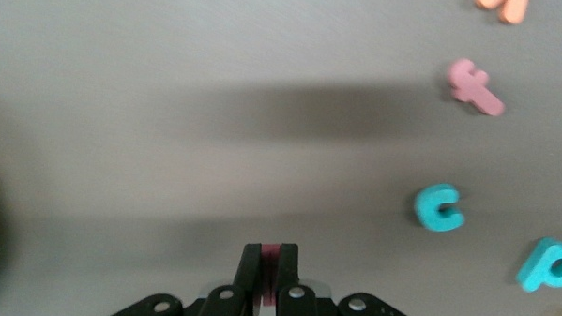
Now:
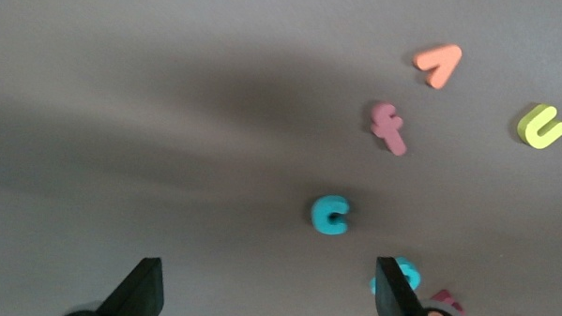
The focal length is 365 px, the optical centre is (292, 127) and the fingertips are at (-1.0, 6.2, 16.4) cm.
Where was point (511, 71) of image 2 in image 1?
out of view
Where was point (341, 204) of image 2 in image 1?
[447, 192]
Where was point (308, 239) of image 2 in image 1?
[423, 242]
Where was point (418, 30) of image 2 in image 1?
out of view
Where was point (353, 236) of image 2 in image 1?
[475, 226]
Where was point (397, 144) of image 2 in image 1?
[490, 103]
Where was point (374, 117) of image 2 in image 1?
[452, 81]
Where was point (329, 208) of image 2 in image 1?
[435, 201]
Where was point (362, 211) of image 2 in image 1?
[475, 193]
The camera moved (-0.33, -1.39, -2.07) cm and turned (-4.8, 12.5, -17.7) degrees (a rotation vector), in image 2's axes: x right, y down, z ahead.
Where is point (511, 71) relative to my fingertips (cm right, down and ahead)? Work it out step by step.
In image 1: out of view, so can't triangulate
Estimated depth ≈ 21.4 cm
Right of the camera ≈ 13.0 cm
Down from the camera ≈ -3.3 cm
From the fingertips = (right, down, depth) - fingertips = (13.0, -3.3, 21.4) - (-1.0, 6.2, 16.4) = (14.0, -9.5, 5.0) cm
Would the fingertips close on that exact spot? no
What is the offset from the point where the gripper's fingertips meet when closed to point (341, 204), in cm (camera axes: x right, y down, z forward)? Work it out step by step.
In image 1: (447, 192)
Lens distortion: small
Without the rotation = (447, 192) rotated by (4.8, -12.5, 17.7) degrees = (339, 187)
Parallax in y = 187 - 204 = -17 px
Pixels from centre = 187 - 127 = 60 px
Depth = (focal length × move down - pixels from centre × move ahead) / parallax = (365 × (-1.39) - 60 × (-2.07)) / (-17) = (-507.35 - (-124.2)) / (-17) = -383.15 / (-17) = 22.5 cm
Right of the camera = (x - centre x) × depth / focal length = (341 - 292) × 22.5 / 365 = 3.0 cm
Down from the camera = (y - centre y) × depth / focal length = (204 - 127) × 22.5 / 365 = 4.7 cm
From the fingertips = (right, down, depth) - fingertips = (3.0, 4.7, 22.5) - (-1.0, 6.2, 16.4) = (4.0, -1.5, 6.1) cm
Would the fingertips close on that exact spot? no
